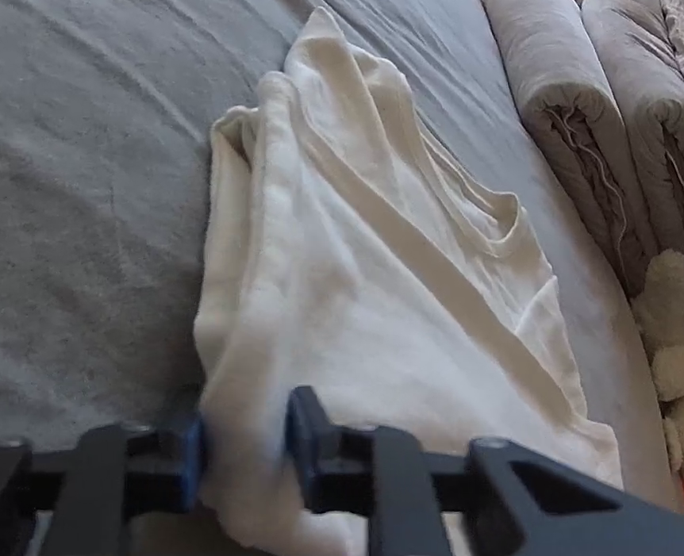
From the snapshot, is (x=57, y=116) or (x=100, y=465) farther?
(x=57, y=116)

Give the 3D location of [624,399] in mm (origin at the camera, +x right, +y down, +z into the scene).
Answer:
(312, 131, 587)

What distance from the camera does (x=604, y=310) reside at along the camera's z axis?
2.127 feet

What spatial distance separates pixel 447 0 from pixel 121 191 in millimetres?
753

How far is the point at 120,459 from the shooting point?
0.281ft

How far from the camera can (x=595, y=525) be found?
0.228 ft

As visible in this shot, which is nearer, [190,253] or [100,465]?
[100,465]

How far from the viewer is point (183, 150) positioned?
20.1 centimetres

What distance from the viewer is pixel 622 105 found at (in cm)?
74.6

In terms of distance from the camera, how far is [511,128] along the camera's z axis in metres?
0.665

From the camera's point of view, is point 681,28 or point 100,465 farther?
point 681,28

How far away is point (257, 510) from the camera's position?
0.451ft

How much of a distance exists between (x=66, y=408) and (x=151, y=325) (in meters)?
0.038

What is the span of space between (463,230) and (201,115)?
0.203 m

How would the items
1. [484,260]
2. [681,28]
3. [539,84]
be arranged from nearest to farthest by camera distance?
1. [484,260]
2. [539,84]
3. [681,28]

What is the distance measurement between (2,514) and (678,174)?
879 mm

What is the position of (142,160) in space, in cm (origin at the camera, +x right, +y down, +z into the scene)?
(-6.4, -3.8, 18.1)

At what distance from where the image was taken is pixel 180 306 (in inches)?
6.64

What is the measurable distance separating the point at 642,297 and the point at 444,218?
62.9 centimetres

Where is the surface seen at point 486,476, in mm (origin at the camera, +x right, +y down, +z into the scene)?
(23, 31, 87)

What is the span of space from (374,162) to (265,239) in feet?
0.444

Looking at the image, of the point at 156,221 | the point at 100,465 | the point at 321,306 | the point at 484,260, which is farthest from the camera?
the point at 484,260

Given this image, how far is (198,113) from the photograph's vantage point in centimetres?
21.7
